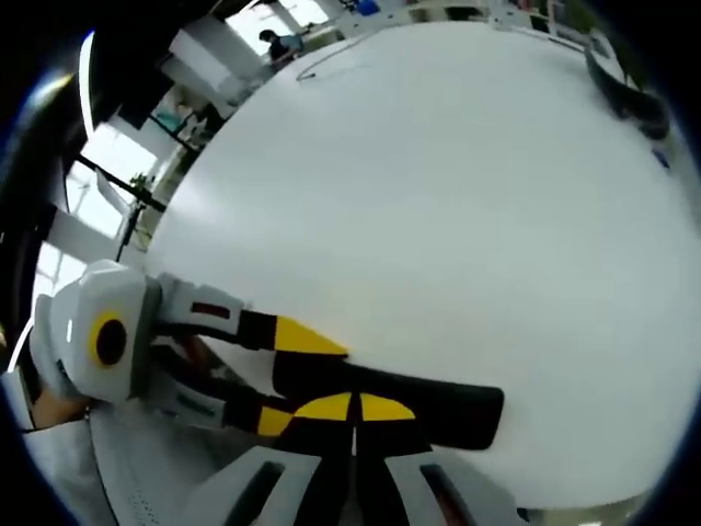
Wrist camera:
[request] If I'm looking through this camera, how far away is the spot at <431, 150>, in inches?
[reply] 7in
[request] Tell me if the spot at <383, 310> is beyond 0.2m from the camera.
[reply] no
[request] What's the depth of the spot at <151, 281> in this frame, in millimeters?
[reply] 101mm
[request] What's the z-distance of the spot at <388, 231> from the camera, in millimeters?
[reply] 177mm
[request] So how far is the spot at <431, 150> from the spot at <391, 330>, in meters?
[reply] 0.17m
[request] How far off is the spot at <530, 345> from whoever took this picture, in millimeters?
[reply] 107mm
